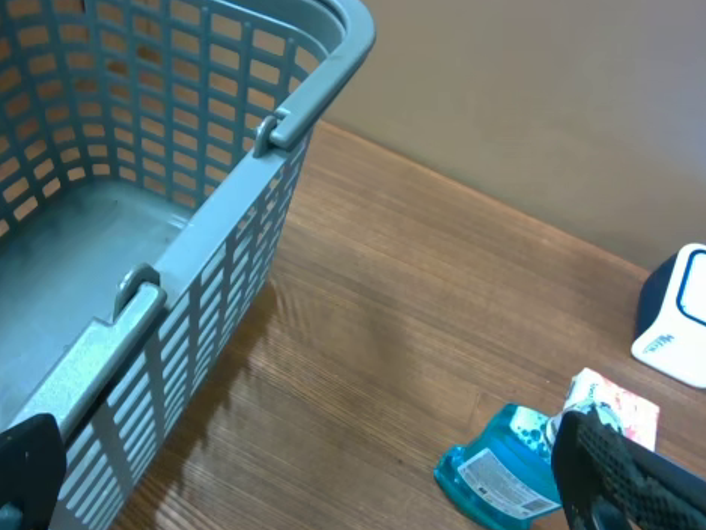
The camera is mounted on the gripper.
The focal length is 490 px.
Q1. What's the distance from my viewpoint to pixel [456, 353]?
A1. I'd say 50.3 cm.

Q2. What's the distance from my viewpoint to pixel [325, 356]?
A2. I'd say 46.9 cm.

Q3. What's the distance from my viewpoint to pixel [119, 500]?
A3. I'd say 29.6 cm.

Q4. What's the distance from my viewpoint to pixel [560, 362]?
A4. I'd say 52.5 cm.

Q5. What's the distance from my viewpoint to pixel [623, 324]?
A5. I'd say 57.8 cm.

